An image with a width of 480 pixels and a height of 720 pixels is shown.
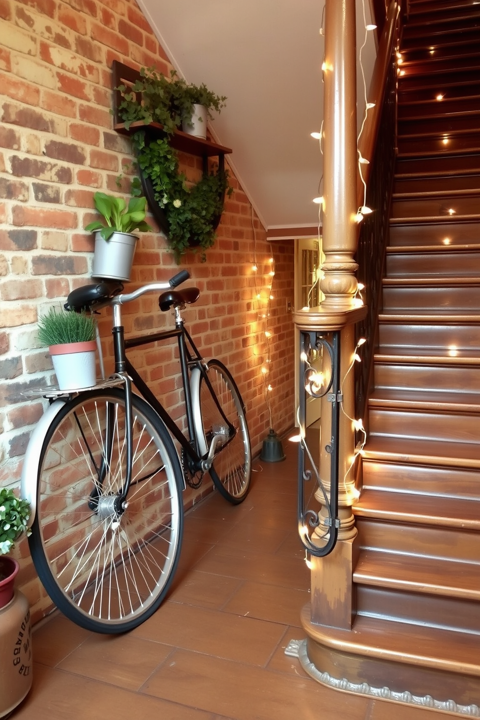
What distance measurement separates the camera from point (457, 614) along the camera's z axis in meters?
1.66

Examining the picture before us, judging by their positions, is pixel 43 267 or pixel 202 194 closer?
pixel 43 267

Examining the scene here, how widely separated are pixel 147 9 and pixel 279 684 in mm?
2659

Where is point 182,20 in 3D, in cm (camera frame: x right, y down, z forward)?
(-25, -150, 247)

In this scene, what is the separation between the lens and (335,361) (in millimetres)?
1529

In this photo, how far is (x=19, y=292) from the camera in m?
1.81

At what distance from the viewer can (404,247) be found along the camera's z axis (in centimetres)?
263

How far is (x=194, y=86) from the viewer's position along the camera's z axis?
2605mm

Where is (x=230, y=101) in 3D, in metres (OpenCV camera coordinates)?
(-0.05, -1.34, 2.90)

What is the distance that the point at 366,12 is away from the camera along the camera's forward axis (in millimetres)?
2645

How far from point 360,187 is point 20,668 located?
1703mm

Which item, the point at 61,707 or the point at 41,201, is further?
the point at 41,201

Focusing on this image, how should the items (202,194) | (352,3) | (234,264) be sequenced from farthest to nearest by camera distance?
1. (234,264)
2. (202,194)
3. (352,3)

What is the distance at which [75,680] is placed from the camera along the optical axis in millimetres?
1711

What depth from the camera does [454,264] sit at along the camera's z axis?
263 cm

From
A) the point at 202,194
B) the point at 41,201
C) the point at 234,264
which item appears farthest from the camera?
the point at 234,264

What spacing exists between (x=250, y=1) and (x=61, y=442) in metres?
1.96

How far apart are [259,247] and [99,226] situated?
189 centimetres

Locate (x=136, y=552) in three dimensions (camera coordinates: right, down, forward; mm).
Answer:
(-458, 854, 2473)

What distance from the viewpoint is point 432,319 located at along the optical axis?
2.33 m

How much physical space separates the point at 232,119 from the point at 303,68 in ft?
1.64

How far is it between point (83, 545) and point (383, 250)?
1847 millimetres
